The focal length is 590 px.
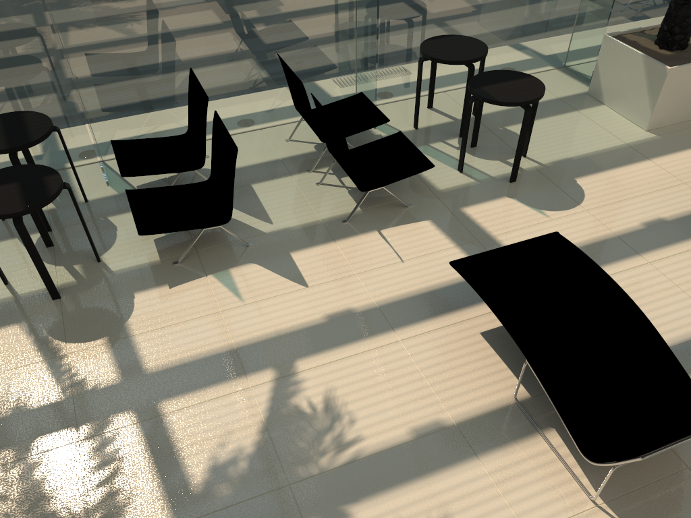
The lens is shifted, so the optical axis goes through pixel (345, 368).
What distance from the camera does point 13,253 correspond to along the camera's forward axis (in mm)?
5041

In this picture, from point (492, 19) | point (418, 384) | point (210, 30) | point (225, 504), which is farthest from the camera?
point (492, 19)

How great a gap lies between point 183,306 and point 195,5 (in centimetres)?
295

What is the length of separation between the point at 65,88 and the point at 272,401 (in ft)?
12.5

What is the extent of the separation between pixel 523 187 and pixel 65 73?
4369 mm

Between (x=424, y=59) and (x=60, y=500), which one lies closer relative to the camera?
(x=60, y=500)

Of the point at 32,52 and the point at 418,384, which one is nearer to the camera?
the point at 418,384

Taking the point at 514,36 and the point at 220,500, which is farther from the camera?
the point at 514,36

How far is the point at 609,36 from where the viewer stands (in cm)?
637

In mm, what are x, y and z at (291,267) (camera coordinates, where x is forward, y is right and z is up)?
(4865, -449, 836)

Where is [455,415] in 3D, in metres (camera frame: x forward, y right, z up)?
(3.84, 0.72, -0.31)

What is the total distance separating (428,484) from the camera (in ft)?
11.5

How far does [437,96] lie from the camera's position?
6.90m

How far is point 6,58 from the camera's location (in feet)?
16.8

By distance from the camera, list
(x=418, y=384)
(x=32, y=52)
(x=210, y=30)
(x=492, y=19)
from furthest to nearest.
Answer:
(x=492, y=19) > (x=210, y=30) > (x=32, y=52) > (x=418, y=384)

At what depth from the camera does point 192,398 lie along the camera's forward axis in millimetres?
3961

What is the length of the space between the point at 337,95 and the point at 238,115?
113cm

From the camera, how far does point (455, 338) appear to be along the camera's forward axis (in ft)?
14.1

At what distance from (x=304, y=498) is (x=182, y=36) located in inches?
180

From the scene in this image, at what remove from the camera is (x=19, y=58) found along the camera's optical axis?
514 cm

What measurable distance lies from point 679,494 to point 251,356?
286cm

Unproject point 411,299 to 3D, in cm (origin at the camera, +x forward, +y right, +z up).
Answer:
(458, 51, 53)

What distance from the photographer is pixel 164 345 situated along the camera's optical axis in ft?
14.1
